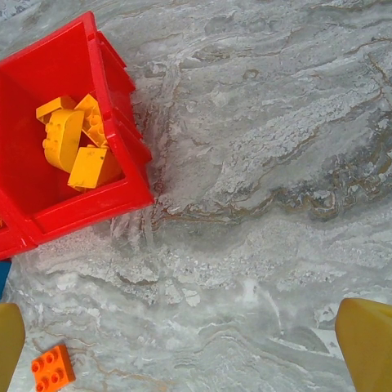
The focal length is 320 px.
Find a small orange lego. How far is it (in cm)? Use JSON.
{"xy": [53, 369], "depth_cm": 26.7}
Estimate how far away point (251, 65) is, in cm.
30.1
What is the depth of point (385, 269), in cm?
21.3
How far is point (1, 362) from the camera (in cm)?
8.4
